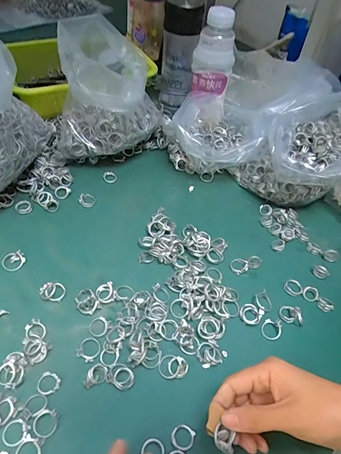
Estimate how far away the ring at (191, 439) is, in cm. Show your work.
Opposite edges: (183, 424), (183, 451)
Real span ≈ 2.4 cm
Span in the image = 451 − 424 = 27 px
Focal length ≈ 340 px
Distance = focal length × real span / span in the image = 340 × 2.4 / 27 = 30.2 cm
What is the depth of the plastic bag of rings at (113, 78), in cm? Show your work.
Opposite edges: (95, 13), (94, 158)
Real span ≈ 21.9 cm
Span in the image = √((95 − 94)² + (158 − 13)²) = 145 px
Distance = focal length × real span / span in the image = 340 × 21.9 / 145 = 51.4 cm
